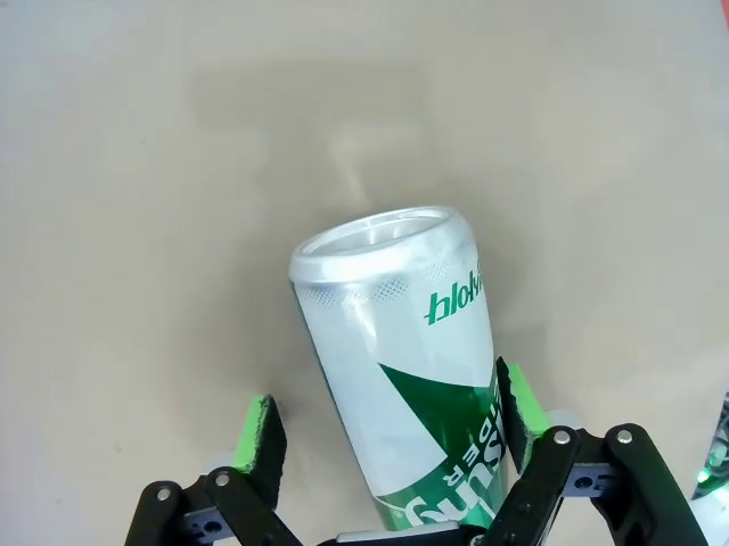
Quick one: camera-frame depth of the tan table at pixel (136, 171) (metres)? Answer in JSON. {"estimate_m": 0.120}
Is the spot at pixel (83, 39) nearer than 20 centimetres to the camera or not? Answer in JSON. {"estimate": true}
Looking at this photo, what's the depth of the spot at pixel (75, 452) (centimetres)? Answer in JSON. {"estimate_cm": 14.8}
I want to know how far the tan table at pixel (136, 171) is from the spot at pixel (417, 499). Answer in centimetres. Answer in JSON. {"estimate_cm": 13.8}
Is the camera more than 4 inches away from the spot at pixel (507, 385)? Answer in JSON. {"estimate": true}
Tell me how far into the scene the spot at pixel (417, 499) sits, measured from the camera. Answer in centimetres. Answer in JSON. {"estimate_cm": 11.0}
